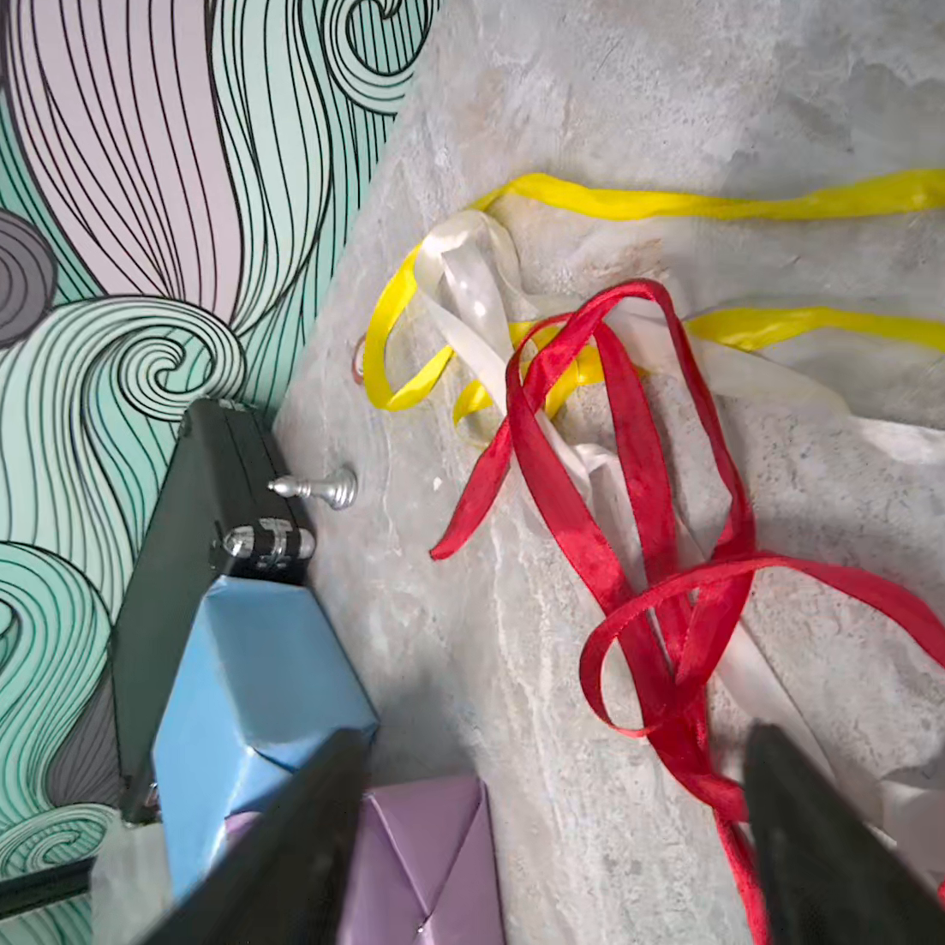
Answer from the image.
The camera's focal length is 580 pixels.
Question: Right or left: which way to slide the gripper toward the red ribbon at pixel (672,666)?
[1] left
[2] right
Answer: 2

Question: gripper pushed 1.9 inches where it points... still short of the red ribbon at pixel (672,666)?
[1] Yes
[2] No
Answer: 1

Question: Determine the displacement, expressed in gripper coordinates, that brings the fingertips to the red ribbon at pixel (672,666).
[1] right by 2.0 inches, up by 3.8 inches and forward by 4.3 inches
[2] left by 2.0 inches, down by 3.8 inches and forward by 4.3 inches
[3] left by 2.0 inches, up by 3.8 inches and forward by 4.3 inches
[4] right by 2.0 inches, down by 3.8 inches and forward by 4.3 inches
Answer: 4

